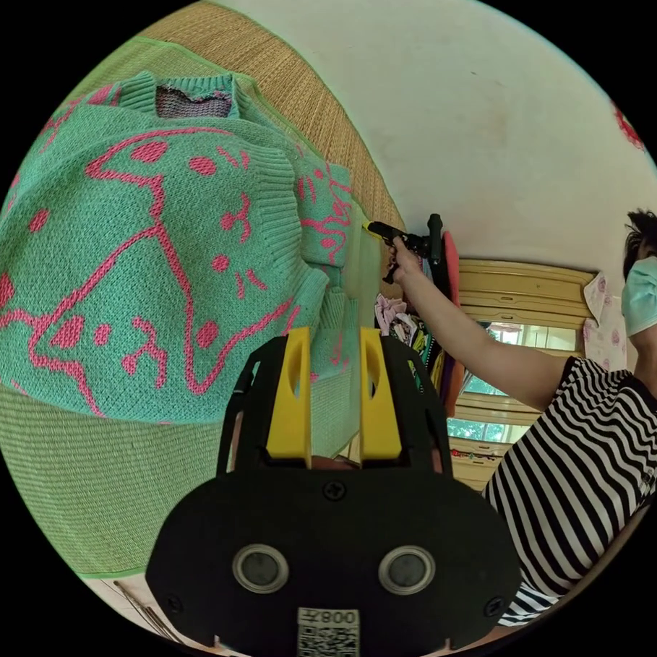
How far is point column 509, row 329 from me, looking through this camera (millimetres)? 1121mm
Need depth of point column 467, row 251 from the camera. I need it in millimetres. 1186mm
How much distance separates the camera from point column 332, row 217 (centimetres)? 33.5cm
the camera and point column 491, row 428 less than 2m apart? yes
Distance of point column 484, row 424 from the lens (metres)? 1.194m
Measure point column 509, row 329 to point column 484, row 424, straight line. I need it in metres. 0.756m
